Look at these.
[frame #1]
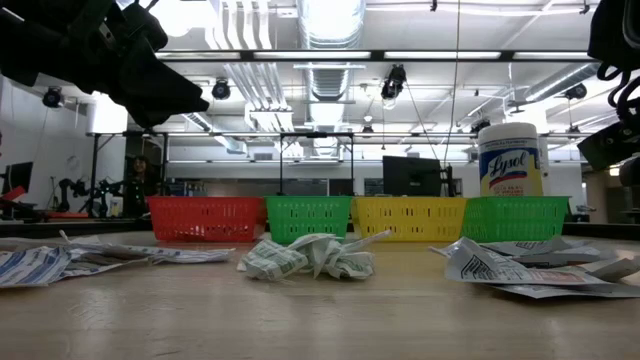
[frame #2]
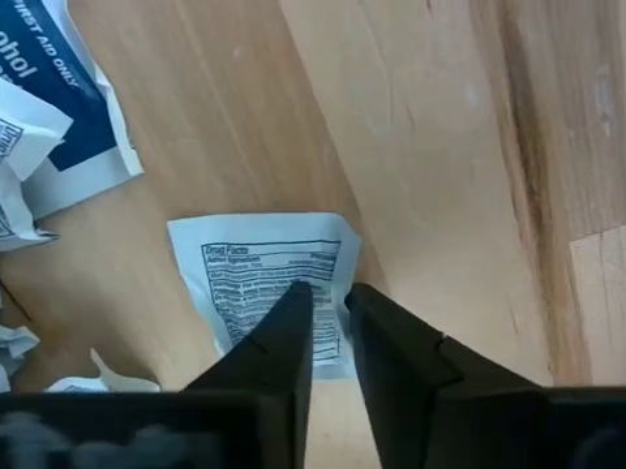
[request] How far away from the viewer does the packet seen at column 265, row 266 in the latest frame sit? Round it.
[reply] 10cm.
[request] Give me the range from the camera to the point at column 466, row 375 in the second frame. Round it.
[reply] 6cm.
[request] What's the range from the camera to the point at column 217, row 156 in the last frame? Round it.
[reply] 9cm.
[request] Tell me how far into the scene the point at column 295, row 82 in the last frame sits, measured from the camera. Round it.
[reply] 9cm.
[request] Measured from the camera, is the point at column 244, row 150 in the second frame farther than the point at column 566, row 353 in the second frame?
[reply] No.
